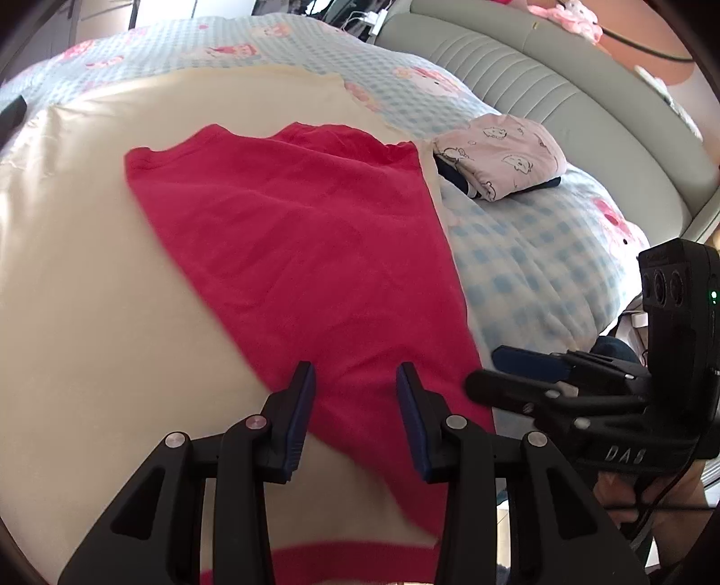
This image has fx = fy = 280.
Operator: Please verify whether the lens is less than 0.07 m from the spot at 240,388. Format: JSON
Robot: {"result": false}
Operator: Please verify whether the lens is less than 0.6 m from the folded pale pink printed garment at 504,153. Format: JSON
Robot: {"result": true}
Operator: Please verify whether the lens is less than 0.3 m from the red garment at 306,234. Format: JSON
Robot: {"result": true}
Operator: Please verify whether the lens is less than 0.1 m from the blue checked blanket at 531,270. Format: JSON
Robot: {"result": false}
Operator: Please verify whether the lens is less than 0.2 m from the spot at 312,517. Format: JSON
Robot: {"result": true}
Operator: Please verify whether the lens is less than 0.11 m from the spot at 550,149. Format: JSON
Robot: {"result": false}
